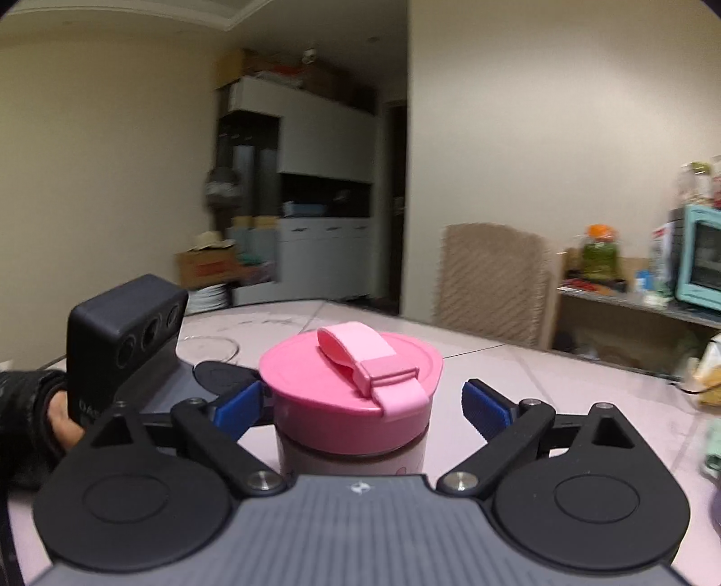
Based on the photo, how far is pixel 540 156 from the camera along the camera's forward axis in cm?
108.1

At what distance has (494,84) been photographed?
1121mm

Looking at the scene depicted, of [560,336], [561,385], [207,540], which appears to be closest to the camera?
[207,540]

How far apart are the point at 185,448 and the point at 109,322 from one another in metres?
0.080

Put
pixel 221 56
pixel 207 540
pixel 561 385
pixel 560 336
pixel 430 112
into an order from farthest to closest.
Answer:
pixel 221 56 → pixel 430 112 → pixel 560 336 → pixel 561 385 → pixel 207 540

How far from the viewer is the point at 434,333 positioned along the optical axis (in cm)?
61.8

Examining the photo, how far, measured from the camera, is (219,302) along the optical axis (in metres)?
2.165

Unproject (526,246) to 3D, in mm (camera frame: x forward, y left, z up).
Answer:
(1087, -584, 205)

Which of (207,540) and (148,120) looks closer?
(207,540)

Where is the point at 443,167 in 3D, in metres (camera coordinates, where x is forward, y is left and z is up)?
(1.371, -0.355, 0.603)

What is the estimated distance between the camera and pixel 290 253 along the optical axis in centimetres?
257.2

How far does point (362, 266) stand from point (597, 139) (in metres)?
2.532

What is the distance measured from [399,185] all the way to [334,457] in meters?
3.318

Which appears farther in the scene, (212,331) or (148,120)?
(148,120)

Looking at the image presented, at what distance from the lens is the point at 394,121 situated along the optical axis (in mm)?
3059

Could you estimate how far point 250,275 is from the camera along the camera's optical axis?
2346mm

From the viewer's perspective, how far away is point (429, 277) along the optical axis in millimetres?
1507

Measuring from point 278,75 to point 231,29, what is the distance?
561 millimetres

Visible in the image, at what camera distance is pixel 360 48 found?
2.153 meters

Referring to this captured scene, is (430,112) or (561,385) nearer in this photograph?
(561,385)

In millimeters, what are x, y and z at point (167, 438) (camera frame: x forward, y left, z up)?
(84, 60, -41)

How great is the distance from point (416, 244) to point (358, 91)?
2.384 metres

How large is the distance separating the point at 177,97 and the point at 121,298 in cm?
256.7
